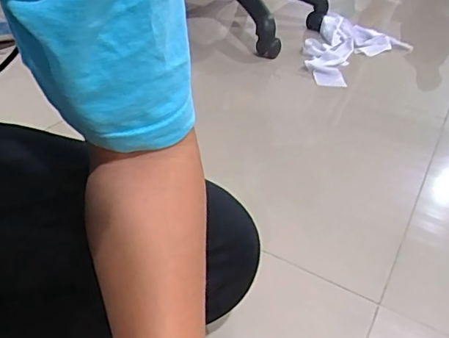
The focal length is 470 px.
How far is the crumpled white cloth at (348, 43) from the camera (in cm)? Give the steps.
Edges: (302, 48), (412, 48)
Actual size: about 27.4 cm
Apparent size = 412 - 302 = 110 px
Depth = focal length * actual size / apparent size = 470 * 27.4 / 110 = 117.1 cm
